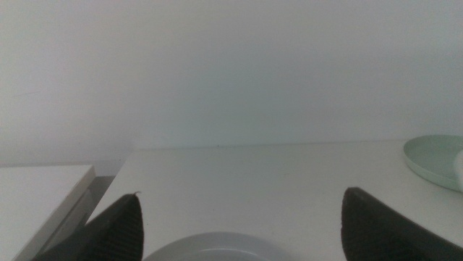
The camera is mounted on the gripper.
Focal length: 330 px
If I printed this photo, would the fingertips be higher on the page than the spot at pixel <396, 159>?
No.
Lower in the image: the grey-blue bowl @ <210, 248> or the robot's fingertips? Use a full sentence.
In the image, the grey-blue bowl @ <210, 248> appears lower than the robot's fingertips.
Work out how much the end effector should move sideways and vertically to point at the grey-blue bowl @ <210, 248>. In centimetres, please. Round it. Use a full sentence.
Getting the TCP in line with the grey-blue bowl @ <210, 248> takes 3 centimeters left and 20 centimeters down.
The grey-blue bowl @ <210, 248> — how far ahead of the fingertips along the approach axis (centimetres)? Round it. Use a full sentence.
To be level with the grey-blue bowl @ <210, 248>, the gripper must still advance 20 centimeters.
